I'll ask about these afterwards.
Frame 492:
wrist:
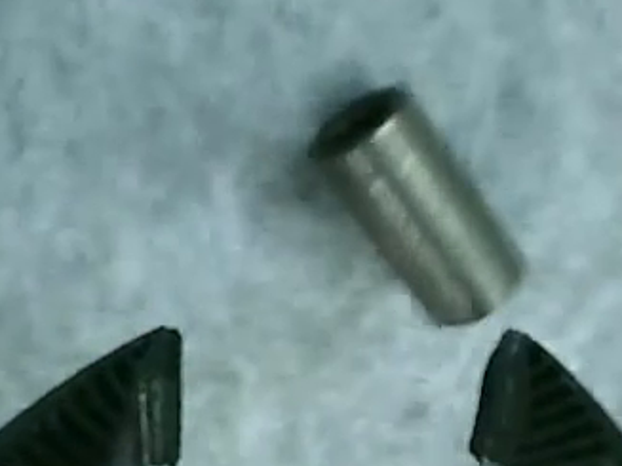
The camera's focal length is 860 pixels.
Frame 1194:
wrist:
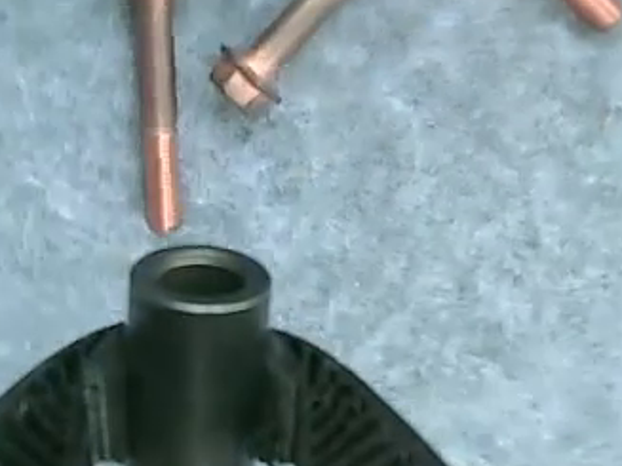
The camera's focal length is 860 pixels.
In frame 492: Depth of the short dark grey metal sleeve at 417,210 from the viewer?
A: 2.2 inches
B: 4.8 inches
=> B
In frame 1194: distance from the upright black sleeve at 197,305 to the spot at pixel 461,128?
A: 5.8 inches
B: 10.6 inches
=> A
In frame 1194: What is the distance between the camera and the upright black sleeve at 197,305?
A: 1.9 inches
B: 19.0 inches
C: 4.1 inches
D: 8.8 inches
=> C
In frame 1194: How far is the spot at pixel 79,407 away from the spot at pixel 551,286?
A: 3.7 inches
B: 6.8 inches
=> B
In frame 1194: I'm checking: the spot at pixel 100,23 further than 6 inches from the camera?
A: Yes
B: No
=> A
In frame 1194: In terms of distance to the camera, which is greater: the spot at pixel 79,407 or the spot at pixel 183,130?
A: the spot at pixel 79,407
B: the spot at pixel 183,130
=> B
